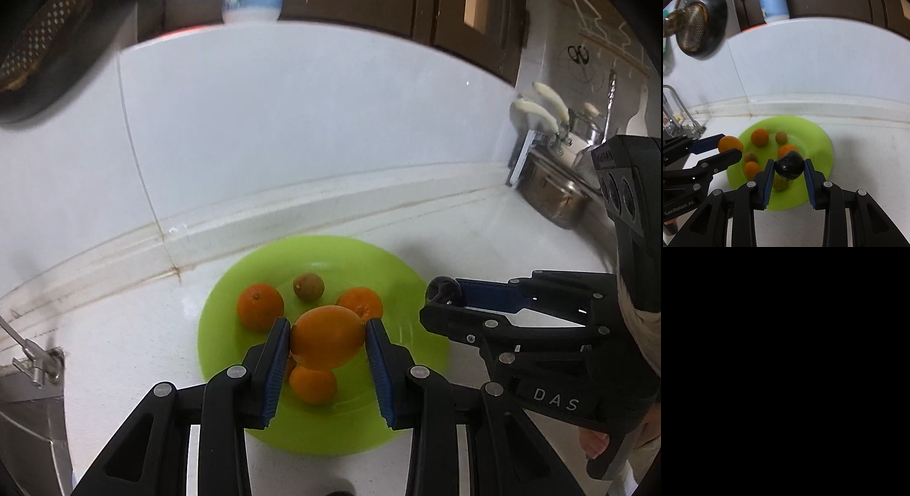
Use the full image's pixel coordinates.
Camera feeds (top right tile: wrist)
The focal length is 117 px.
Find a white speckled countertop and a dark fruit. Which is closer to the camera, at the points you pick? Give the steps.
White speckled countertop: pixel (872, 152), depth ≈ 20.6 cm
Dark fruit: pixel (790, 164), depth ≈ 10.6 cm
Comparison: 10.6 < 20.6
Closer to the camera: dark fruit
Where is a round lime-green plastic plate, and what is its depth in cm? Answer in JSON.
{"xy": [817, 133], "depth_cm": 24.4}
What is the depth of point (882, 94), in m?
0.222
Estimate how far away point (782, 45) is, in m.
0.201
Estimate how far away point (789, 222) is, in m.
0.147
